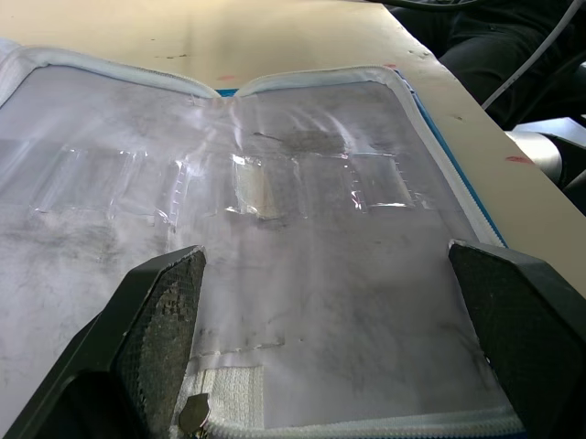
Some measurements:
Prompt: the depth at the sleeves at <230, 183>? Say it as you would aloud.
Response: Twelve centimetres.

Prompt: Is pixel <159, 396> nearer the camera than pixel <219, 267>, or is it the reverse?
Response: Pixel <159, 396>.

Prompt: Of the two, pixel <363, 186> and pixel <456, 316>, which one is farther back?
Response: Pixel <363, 186>.

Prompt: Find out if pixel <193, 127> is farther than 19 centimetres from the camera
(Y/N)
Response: N.

